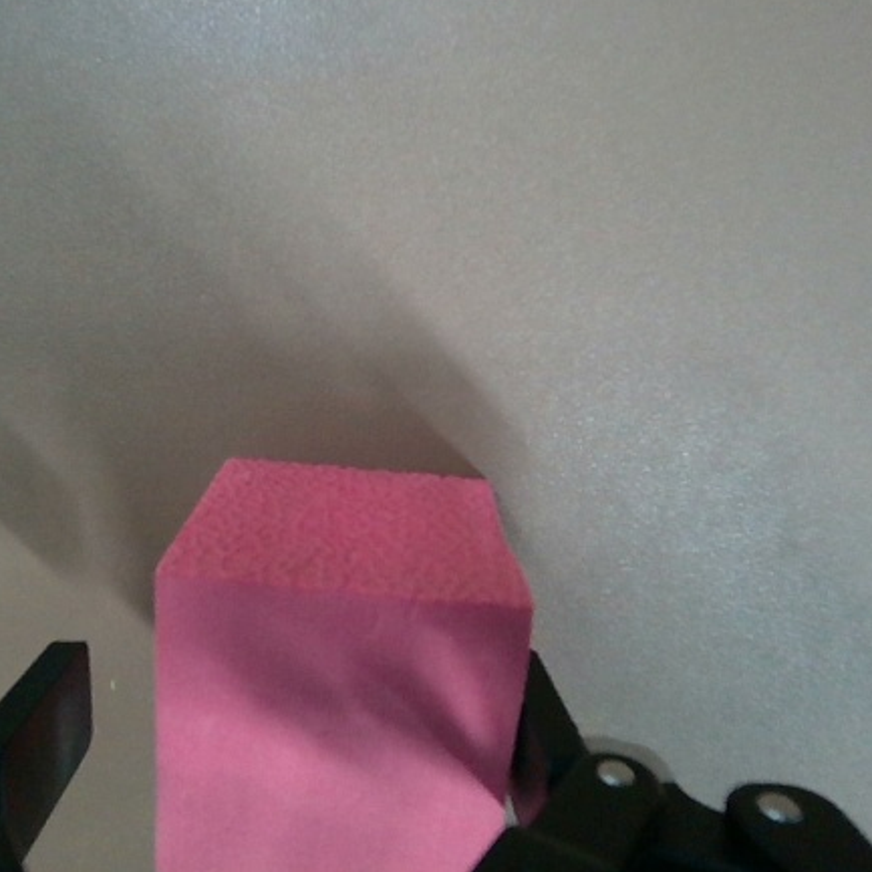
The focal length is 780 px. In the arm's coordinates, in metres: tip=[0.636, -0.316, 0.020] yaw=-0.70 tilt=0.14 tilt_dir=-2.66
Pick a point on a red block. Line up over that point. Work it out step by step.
Red block: at (337, 705)
Going straight down, the gripper lands at: (293, 696)
Offset right in the image ≈ 0.012 m
Offset up in the image ≈ 0.022 m
Image right, in the arm's axes = (cos(yaw), sin(yaw)) = (cos(-0.70), sin(-0.70)) = (0.765, -0.644)
Image up, in the arm's axes = (-sin(yaw), cos(yaw)) = (0.644, 0.765)
Move = offset right × image right + offset up × image up = 0.012 × (0.765, -0.644) + 0.022 × (0.644, 0.765) = (0.023, 0.009) m
New position = tip + move = (0.636, -0.316) + (0.023, 0.009) = (0.659, -0.307) m
Length of the move = √(0.023² + 0.009²) = 0.025 m
Lined up before moving (within 0.02 m)? 0.025 ≥ 0.02, so no
